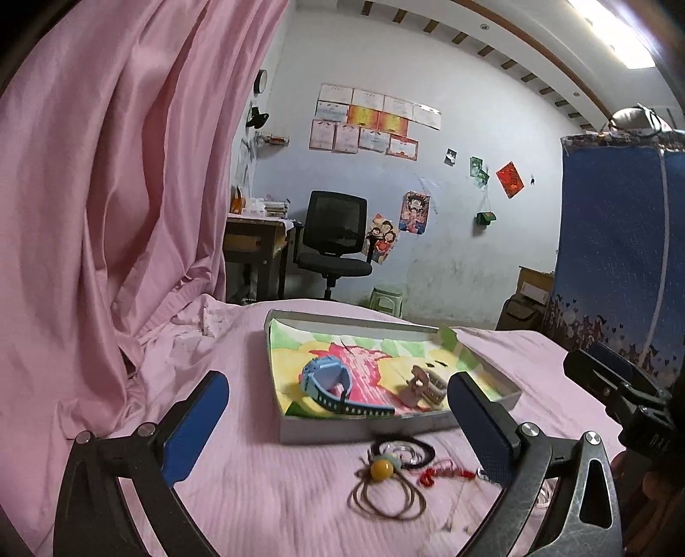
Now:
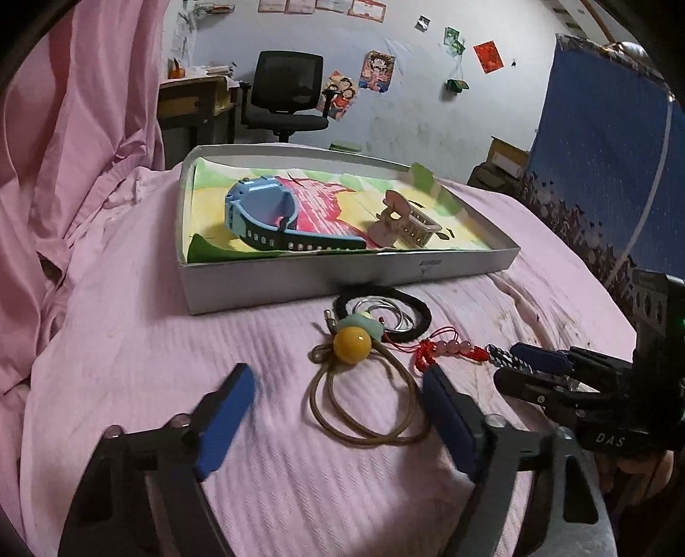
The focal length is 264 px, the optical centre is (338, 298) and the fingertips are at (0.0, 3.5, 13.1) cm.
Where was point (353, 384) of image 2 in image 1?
[379, 490]
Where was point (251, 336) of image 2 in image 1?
[320, 461]
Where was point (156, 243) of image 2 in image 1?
[247, 388]
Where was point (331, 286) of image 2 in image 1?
[370, 435]
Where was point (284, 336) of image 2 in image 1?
[340, 463]
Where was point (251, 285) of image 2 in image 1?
[321, 432]
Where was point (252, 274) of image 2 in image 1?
[323, 427]
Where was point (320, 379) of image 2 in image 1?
[360, 486]
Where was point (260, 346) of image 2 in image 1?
[325, 467]
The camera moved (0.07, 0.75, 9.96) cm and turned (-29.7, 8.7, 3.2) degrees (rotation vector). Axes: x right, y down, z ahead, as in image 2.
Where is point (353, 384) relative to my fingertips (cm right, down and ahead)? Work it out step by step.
Match in image 1: (379, 490)
Lens distortion: too large to triangulate
Depth ≈ 11.4 cm
Right of the camera ≈ 0.7 cm
Down from the camera ≈ 3.9 cm
Offset = (right, down, depth) − fingertips = (0.7, 3.9, 11.4) − (0.0, 3.5, 13.1) = (0.7, 0.4, -1.7) cm
Would closing now pinch that exact spot? yes
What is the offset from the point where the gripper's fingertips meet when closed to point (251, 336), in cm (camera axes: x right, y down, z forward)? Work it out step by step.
Match in image 1: (320, 461)
Lens distortion: too large to triangulate
Depth ≈ 12.7 cm
Right of the camera = (x − centre x) × depth ÷ focal length = (251 − 338) × 12.7 ÷ 264 = -4.2 cm
Down from the camera = (y − centre y) × depth ÷ focal length = (336 − 298) × 12.7 ÷ 264 = 1.8 cm
Offset = (right, down, depth) − fingertips = (-4.2, 1.8, 12.7) − (0.0, 3.5, 13.1) = (-4.2, -1.7, -0.4) cm
Would closing now pinch that exact spot? maybe
